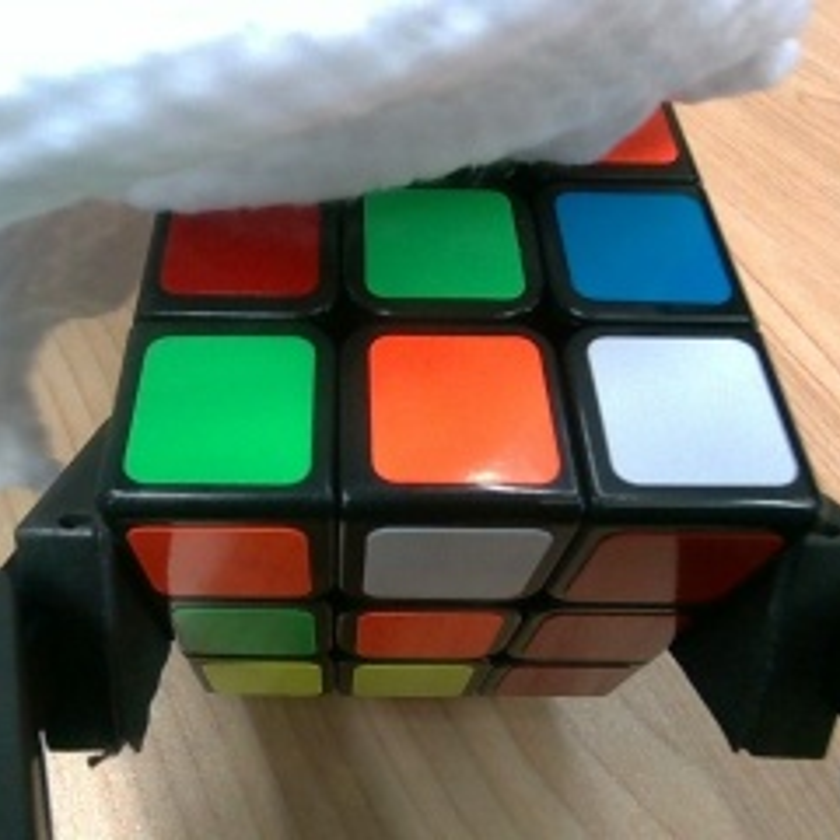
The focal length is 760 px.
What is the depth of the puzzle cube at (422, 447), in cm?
6.7
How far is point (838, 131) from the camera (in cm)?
20.6
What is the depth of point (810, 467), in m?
0.063
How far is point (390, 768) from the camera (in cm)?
11.5
